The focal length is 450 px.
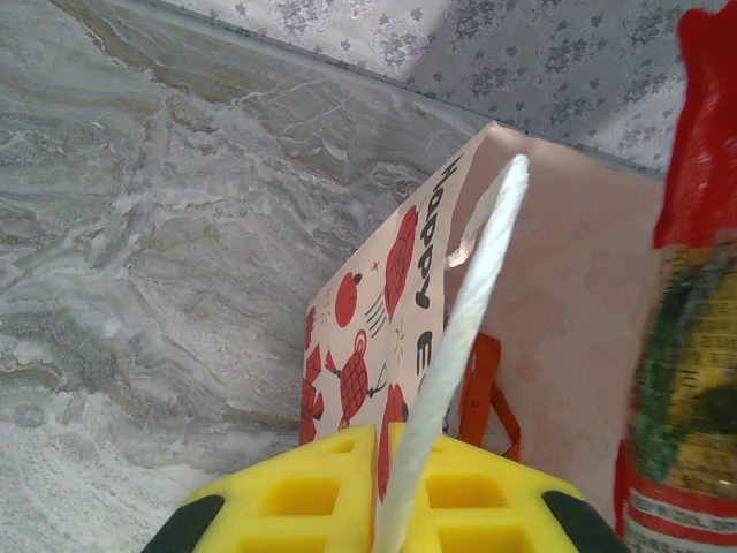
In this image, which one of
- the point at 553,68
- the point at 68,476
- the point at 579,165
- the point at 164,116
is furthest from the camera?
the point at 553,68

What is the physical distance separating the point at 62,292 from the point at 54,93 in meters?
0.184

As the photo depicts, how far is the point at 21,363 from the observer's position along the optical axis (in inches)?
12.35

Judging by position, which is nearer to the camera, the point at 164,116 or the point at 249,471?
the point at 249,471

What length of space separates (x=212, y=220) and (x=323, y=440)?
35.3cm

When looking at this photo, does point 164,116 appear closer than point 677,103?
Yes

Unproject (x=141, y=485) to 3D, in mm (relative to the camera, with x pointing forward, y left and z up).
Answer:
(313, 163, -146)

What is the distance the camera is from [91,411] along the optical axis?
318mm

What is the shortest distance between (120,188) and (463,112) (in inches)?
15.48

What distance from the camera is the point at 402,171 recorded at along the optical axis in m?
0.490

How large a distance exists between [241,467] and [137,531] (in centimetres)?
7.6

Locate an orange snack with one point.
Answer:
(481, 389)

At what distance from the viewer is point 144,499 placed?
12.22 inches

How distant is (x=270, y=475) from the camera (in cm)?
6.9

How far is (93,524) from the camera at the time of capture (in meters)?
0.296

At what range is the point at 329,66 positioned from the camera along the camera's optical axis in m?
0.510

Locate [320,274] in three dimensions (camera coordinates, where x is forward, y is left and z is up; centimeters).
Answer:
(41.5, 4.9, 0.2)

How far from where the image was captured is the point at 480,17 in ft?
1.532
